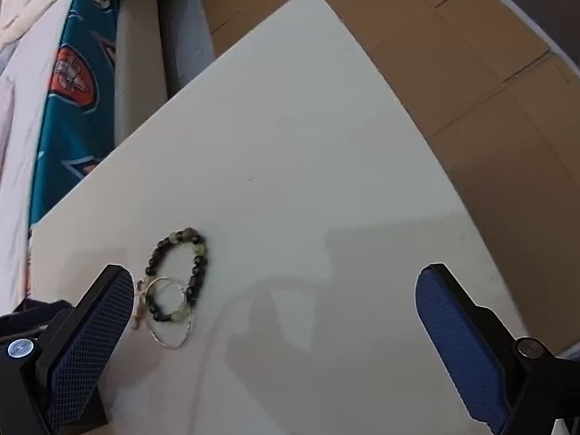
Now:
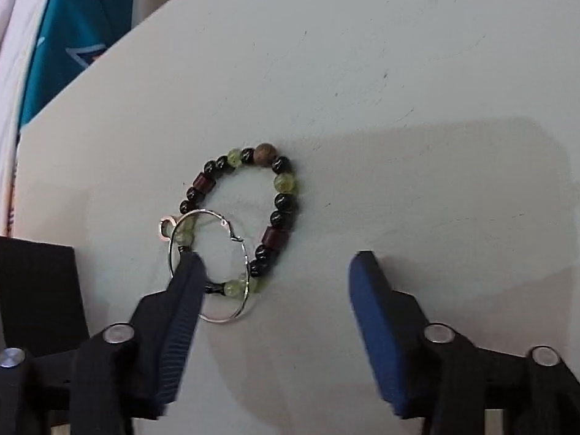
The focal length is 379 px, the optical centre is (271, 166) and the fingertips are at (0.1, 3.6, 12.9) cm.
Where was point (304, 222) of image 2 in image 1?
[211, 271]
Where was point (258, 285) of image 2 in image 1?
[191, 314]
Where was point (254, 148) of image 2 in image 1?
[182, 231]
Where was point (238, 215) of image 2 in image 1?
[178, 275]
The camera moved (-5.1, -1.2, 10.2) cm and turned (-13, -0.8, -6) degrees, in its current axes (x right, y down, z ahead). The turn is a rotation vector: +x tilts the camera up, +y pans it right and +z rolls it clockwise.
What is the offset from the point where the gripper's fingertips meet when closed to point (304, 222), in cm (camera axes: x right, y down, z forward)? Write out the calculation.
In image 1: (211, 271)
Lens distortion: small
Without the rotation = (211, 271) rotated by (13, 0.8, 6) degrees = (212, 176)
Parallax in x = 212 - 304 = -92 px
Pixels from centre = 212 - 271 = -59 px
Depth = (focal length * move right - pixels from centre * move ahead) / parallax = (379 * (-5.1) - (-59) * 10.2) / (-92) = (-1932.9 - (-601.8)) / (-92) = -1331.1 / (-92) = 14.5 cm
Right of the camera = (x - centre x) * depth / focal length = (304 - 271) * 14.5 / 379 = 1.3 cm
Down from the camera = (y - centre y) * depth / focal length = (222 - 166) * 14.5 / 379 = 2.1 cm
From the fingertips = (right, down, depth) - fingertips = (1.3, 2.1, 14.5) - (0.1, 3.6, 12.9) = (1.2, -1.5, 1.6) cm
Between the fingers? no
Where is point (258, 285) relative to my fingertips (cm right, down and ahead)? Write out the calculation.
In image 1: (191, 314)
Lens distortion: too large to triangulate
Depth by eye ~ 14.6 cm
Right of the camera ~ -0.5 cm
Down from the camera ~ 4.8 cm
From the fingertips = (right, down, depth) - fingertips = (-0.5, 4.8, 14.6) - (0.1, 3.6, 12.9) = (-0.6, 1.2, 1.7) cm
Between the fingers? maybe
